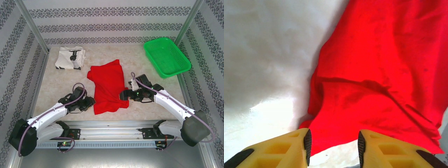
The surface at (314, 7) is at a depth of 10.9 centimetres.
The red t-shirt at (381, 70) is at a depth of 16.6 centimetres.
Seen from the camera, the surface at (277, 35) lies at a depth of 10.1 centimetres.
Of the pair the surface at (284, 50) and the surface at (360, 80), the one farther out is the surface at (360, 80).
The segment joining the pale bench at (266, 52) and the surface at (338, 90) has a length of 7.4 centimetres.
